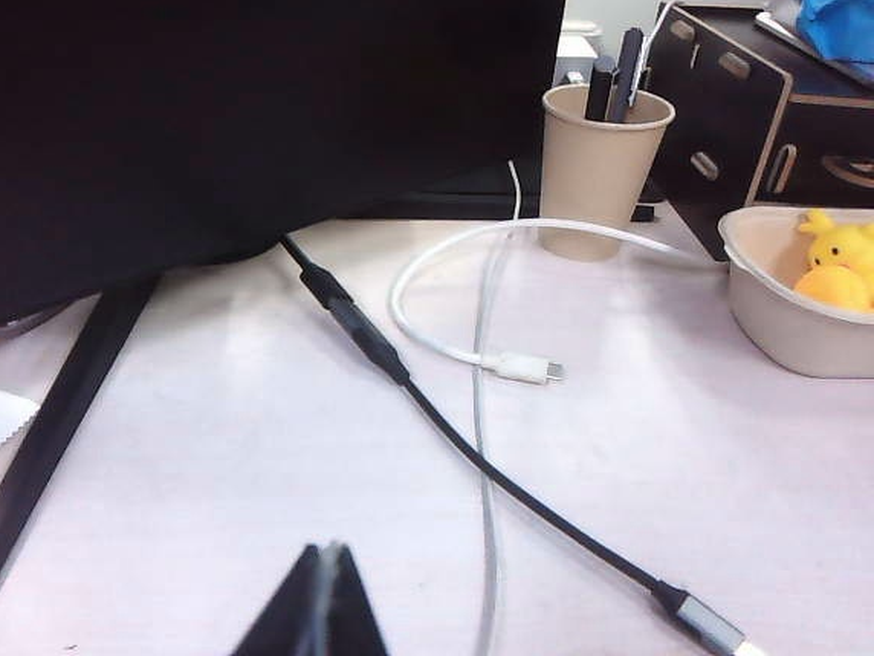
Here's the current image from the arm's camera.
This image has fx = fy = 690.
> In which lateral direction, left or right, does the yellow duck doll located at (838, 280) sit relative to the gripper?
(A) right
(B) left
(A)
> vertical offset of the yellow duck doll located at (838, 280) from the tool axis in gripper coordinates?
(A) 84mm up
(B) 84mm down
(B)
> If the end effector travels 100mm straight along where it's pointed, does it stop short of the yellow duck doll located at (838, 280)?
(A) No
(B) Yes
(B)
